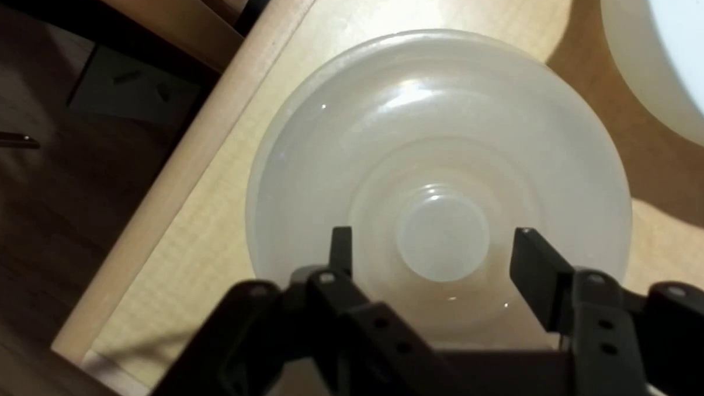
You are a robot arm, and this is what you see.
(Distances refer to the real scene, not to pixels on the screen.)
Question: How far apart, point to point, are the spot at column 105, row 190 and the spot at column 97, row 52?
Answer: 20.4 in

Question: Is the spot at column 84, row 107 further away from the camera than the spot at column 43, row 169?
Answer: No

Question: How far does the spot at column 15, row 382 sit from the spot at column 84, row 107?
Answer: 33.9 in

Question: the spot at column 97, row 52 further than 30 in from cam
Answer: No

